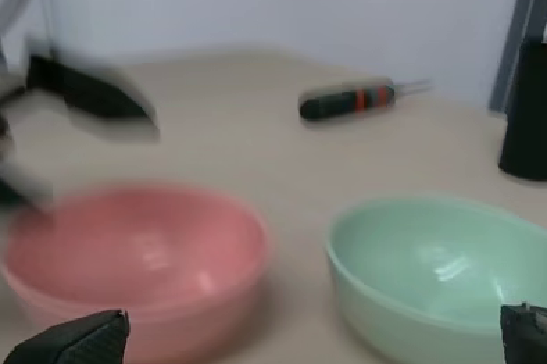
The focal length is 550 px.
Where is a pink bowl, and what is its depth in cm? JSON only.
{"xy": [138, 256], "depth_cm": 33.1}
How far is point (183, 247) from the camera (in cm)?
33.2
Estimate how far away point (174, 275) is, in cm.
32.9
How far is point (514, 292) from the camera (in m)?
0.321
